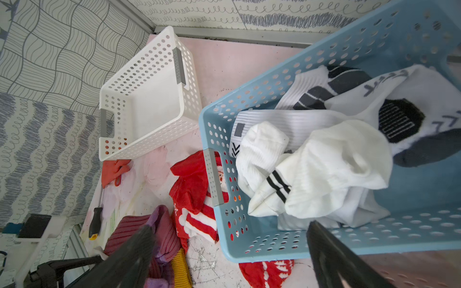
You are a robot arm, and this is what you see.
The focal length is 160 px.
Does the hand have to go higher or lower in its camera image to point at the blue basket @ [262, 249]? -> Down.
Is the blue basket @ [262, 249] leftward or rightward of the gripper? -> Right.
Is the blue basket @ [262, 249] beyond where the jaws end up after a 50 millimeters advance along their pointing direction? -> Yes.
